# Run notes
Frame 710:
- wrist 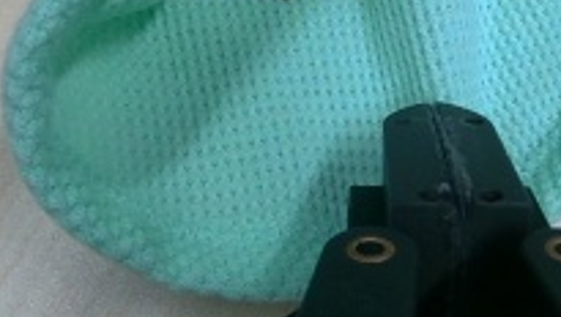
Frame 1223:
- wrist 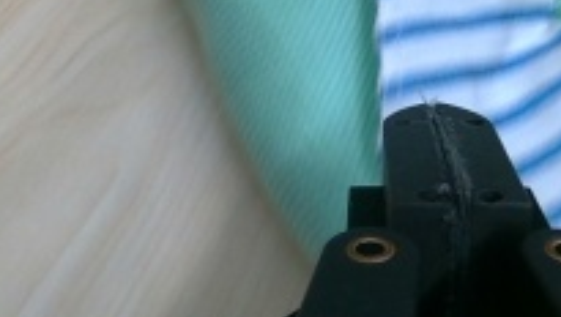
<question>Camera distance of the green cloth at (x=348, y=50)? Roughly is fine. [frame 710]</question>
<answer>around 10 cm</answer>
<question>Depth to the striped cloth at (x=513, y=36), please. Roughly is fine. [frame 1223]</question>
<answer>around 18 cm</answer>
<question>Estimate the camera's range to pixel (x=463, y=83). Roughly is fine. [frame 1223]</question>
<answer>around 17 cm</answer>
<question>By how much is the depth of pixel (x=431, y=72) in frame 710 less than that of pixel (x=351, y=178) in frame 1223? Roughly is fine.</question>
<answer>5 cm</answer>
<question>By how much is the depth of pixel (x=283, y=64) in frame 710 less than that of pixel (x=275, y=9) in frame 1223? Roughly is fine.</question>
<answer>6 cm</answer>
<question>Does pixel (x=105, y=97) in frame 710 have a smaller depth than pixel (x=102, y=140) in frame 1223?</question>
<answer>yes</answer>
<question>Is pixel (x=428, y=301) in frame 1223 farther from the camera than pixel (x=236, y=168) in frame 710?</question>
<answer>no</answer>
